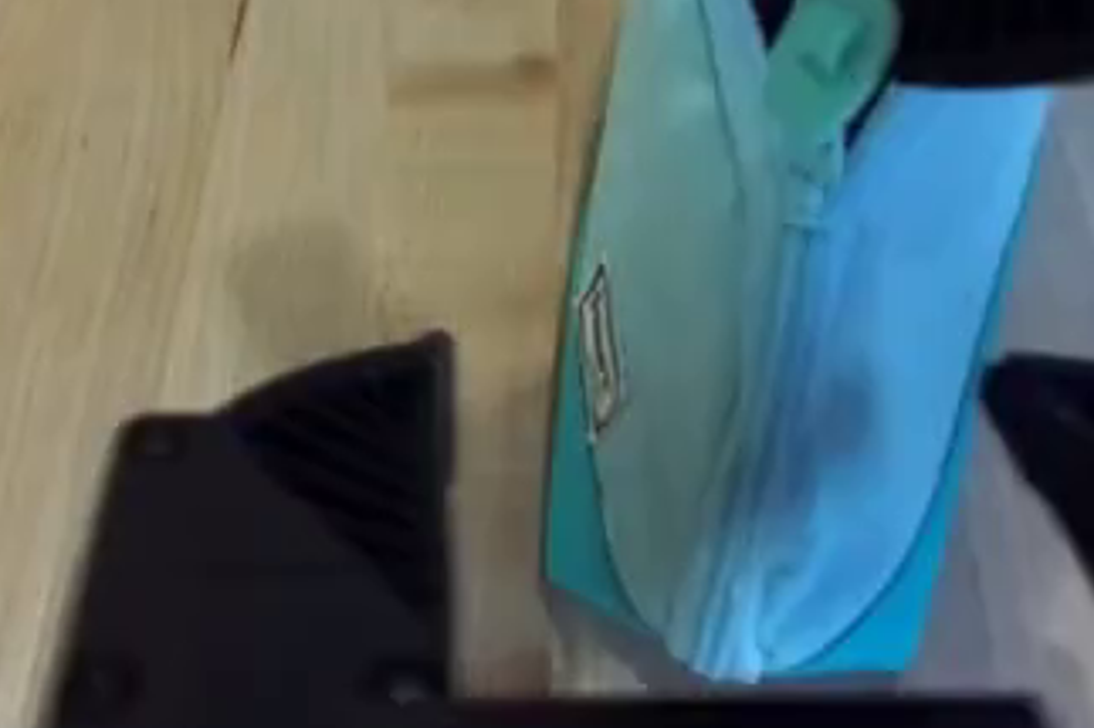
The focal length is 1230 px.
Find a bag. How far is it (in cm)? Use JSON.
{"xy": [790, 255], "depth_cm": 19.2}
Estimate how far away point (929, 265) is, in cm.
21.6
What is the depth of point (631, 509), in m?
0.234
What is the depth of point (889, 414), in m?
0.220
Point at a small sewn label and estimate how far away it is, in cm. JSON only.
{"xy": [594, 306], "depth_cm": 25.6}
